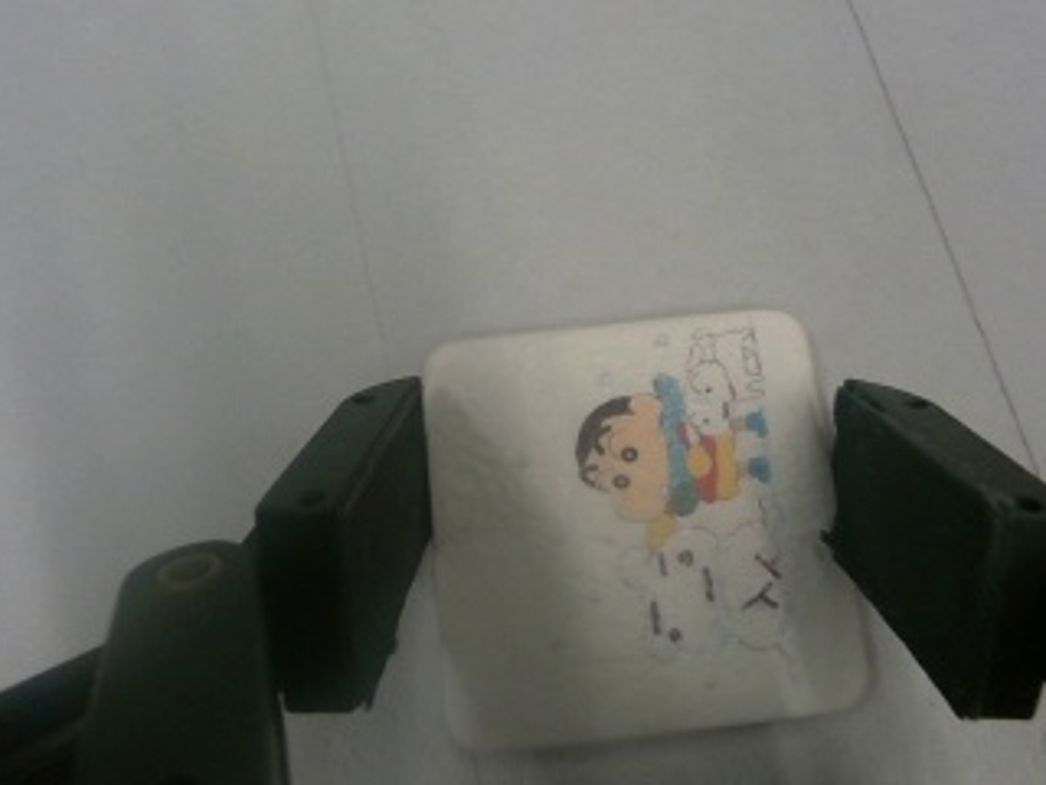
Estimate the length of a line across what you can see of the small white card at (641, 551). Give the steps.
Actual size ≈ 5.7 cm
Edges: (618, 324), (660, 731)
Size in pixels = √((660 − 618)² + (731 − 324)²) = 409 px
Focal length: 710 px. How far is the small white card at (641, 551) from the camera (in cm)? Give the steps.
Distance from the camera = focal length × actual size ÷ size in pixels = 710 × 5.7 ÷ 409 = 9.9 cm
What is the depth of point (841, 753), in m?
0.099
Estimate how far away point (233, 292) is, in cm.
11.2
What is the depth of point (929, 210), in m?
0.115
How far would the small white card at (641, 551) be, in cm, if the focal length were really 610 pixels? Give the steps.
Distance from the camera = focal length × actual size ÷ size in pixels = 610 × 5.7 ÷ 409 = 8.5 cm
